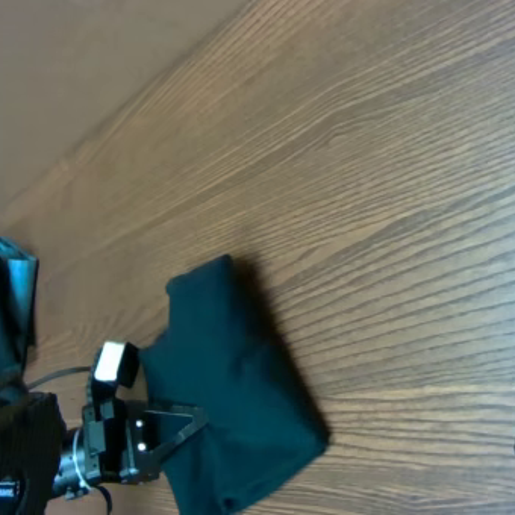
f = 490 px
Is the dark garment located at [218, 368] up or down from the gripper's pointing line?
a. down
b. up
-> a
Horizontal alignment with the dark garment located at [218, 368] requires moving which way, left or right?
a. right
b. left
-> b
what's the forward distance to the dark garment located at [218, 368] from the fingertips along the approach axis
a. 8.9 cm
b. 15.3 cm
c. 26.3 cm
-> c
